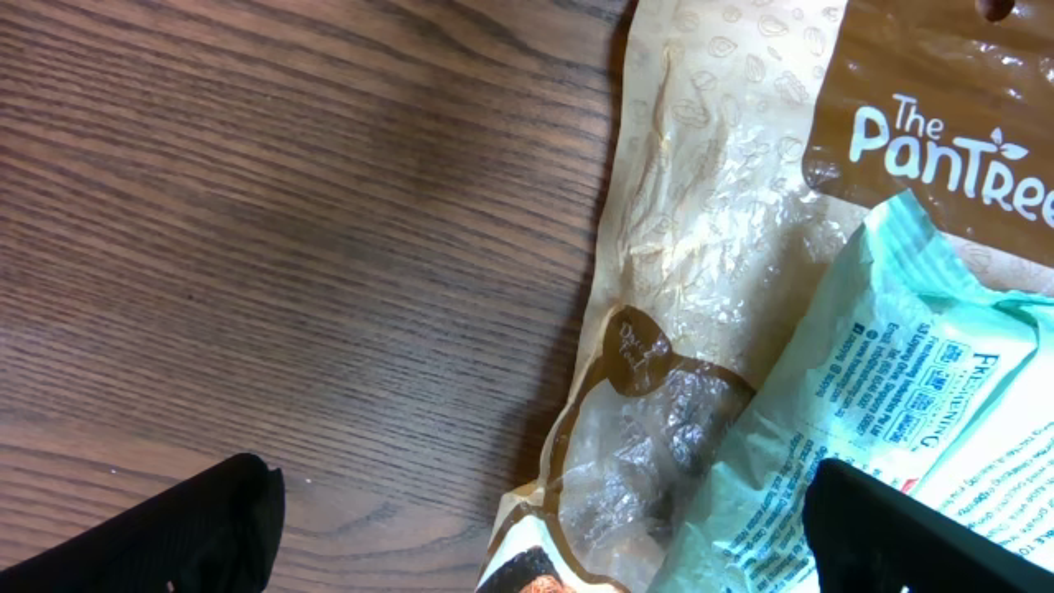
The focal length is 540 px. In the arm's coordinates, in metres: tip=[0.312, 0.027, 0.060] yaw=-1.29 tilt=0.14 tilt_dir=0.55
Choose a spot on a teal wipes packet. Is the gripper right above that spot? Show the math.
Teal wipes packet: at (901, 392)
Going straight down, the gripper lands at: (535, 338)
Error right in the image ≈ 0.068 m
Error up in the image ≈ 0.016 m (as if seen from straight overhead; perspective puts the point's pixel below the landing spot)
Image right, in the arm's axes = (cos(yaw), sin(yaw)) = (cos(-1.29), sin(-1.29)) = (0.277, -0.961)
Image up, in the arm's axes = (-sin(yaw), cos(yaw)) = (0.961, 0.277)
Move = error right × image right + error up × image up = 0.068 × (0.277, -0.961) + 0.016 × (0.961, 0.277) = (0.034, -0.061) m
Goal = tip + move = (0.312, 0.027) + (0.034, -0.061) = (0.346, -0.034) m
Length of the move = √(0.034² + (-0.061)²) = 0.070 m
Lined up (within 0.02 m)? 0.070 ≥ 0.02, so no
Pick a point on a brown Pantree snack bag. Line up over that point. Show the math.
Brown Pantree snack bag: at (811, 106)
Going straight down, the gripper lands at: (535, 338)
Error right in the image ≈ 0.059 m
Error up in the image ≈ 0.065 m
Image right, in the arm's axes = (cos(yaw), sin(yaw)) = (cos(-1.29), sin(-1.29)) = (0.277, -0.961)
Image up, in the arm's axes = (-sin(yaw), cos(yaw)) = (0.961, 0.277)
Move = error right × image right + error up × image up = 0.059 × (0.277, -0.961) + 0.065 × (0.961, 0.277) = (0.079, -0.039) m
Goal = tip + move = (0.312, 0.027) + (0.079, -0.039) = (0.391, -0.012) m
Length of the move = √(0.079² + (-0.039)²) = 0.088 m
Lined up to begin with (within 0.02 m)? 0.088 ≥ 0.02, so no
